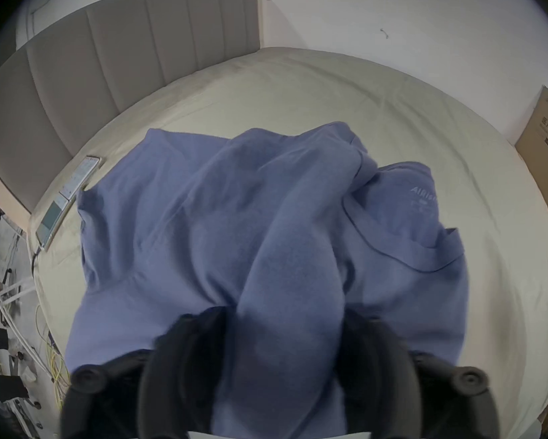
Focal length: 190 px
**Question:** How much distance separates the camera from the spot at 265,217?
**Answer:** 157 mm.

**Question:** Which is closer to the camera if you compare the spot at 387,76 and the spot at 204,158?
**Answer:** The closer one is the spot at 204,158.

**Question:** What's the distance from my viewpoint to the spot at 228,254?
**Answer:** 138 mm from the camera.

